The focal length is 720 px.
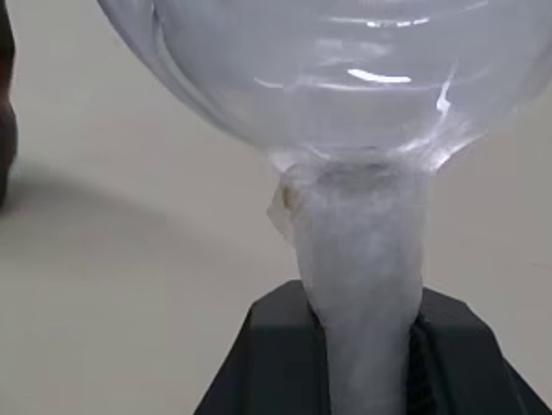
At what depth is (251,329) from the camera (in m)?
0.077

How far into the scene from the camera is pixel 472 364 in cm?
7.3

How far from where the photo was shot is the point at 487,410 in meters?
0.067

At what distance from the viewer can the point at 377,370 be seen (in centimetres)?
8.0

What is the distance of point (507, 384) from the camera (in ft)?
0.232

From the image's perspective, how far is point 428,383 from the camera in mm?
72

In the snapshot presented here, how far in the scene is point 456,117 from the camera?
101 millimetres

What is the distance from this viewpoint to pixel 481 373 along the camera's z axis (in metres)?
0.072

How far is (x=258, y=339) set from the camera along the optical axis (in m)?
0.075
